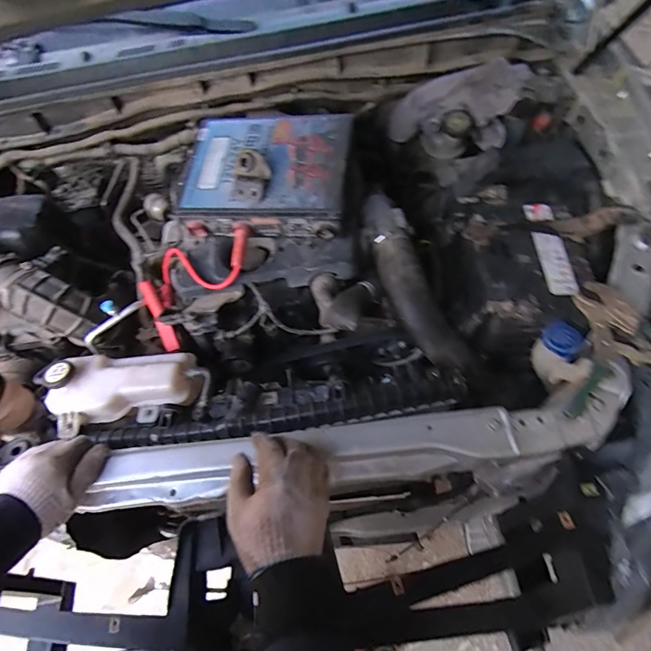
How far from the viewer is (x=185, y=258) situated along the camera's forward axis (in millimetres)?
729

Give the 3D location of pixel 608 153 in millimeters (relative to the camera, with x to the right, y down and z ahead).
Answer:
(523, -318, 723)

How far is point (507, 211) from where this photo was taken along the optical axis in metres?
0.70

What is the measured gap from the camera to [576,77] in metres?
0.78

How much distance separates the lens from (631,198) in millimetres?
677

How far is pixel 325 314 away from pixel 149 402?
1.086 ft

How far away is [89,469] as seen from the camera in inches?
20.68

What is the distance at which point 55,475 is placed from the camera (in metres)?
0.51

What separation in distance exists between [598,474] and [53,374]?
82.4 centimetres

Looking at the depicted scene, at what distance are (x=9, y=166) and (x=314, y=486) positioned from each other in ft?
3.57

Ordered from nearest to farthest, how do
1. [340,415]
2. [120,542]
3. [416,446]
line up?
[416,446] < [340,415] < [120,542]

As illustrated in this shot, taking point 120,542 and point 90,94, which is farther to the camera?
point 90,94

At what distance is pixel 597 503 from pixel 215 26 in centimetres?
103.3

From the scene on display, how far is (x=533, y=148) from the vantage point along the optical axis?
0.83 metres

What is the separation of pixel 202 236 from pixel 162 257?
0.11 metres

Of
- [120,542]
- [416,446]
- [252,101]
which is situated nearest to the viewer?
[416,446]

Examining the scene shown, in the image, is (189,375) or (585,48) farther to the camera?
(585,48)

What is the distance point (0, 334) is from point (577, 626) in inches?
41.02

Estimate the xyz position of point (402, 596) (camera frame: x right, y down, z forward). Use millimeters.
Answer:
(93, 327, 472)

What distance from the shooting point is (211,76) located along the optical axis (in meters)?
0.78

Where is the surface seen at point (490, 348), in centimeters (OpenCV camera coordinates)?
(27.2, 3.8, 64.4)

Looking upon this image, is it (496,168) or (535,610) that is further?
(496,168)

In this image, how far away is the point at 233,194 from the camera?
2.199 feet
